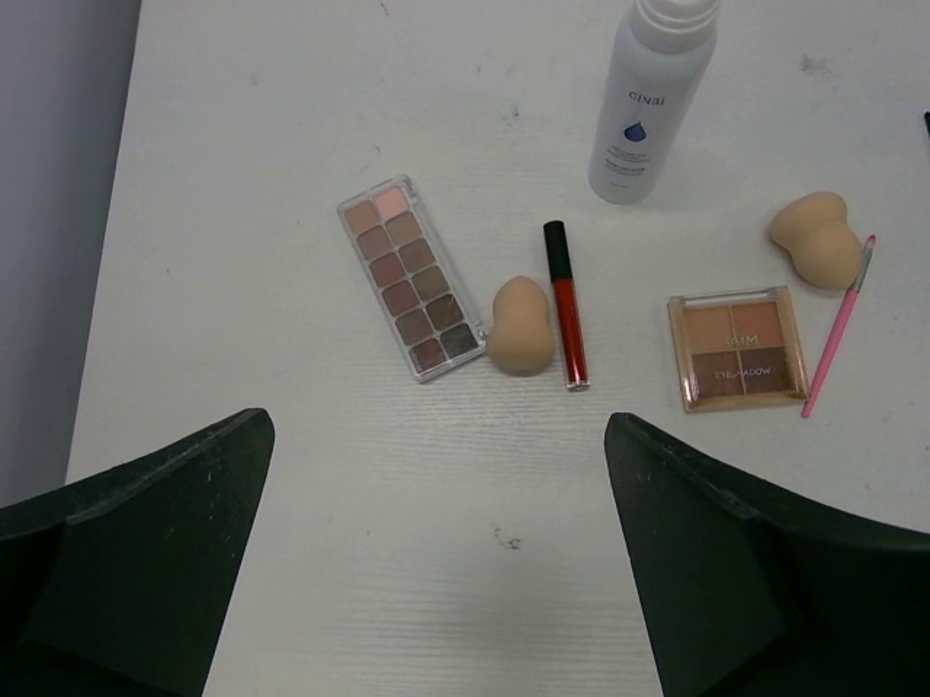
**how wide the long eyeshadow palette at (411, 276) is? No need to be exact. Spell it out.**
Five centimetres

**how wide the peach sponge at (519, 327) is? No need to be exact. Spell it out.**
Three centimetres

**Distance from the table at (291, 87) to the long eyeshadow palette at (411, 276)? No need to be exact. Spell it out.**
Seventeen centimetres

**How much distance lies between the peach sponge at (519, 327) and the red lip tube at (565, 302), point to point? No need to be exact. Spell it out.**
Four centimetres

